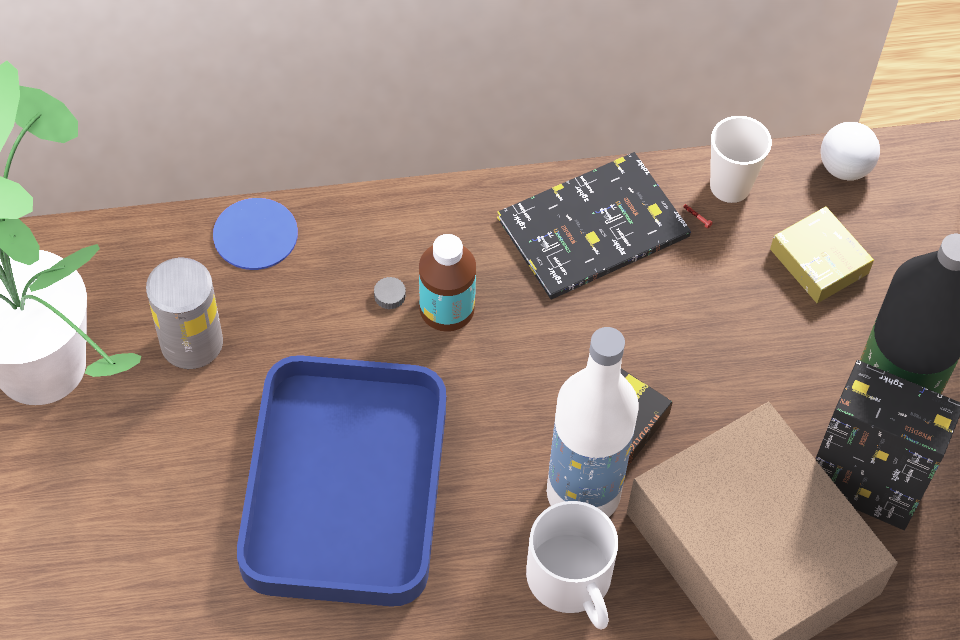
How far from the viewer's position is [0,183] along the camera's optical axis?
1.61m

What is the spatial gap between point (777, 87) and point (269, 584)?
117.4 centimetres

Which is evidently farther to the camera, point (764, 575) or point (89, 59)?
point (89, 59)

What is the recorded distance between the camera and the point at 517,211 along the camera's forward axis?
2.04 meters

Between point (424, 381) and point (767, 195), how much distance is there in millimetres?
458

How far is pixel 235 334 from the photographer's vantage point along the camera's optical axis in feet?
6.43

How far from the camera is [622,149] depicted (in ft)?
8.74

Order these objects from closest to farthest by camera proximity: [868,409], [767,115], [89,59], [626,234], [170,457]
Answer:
[868,409] → [170,457] → [626,234] → [89,59] → [767,115]

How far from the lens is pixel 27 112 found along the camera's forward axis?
167.6 cm

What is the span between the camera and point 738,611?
5.660ft

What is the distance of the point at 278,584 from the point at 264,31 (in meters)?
0.83

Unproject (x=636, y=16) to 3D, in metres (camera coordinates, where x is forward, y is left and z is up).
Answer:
(2.411, -0.205, 0.398)

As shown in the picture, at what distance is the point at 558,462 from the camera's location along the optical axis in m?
1.77

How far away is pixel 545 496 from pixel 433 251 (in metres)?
0.28

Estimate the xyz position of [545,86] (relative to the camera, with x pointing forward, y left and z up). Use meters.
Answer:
(2.511, -0.089, 0.319)

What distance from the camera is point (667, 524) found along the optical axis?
177.1cm

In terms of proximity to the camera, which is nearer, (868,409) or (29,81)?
(868,409)

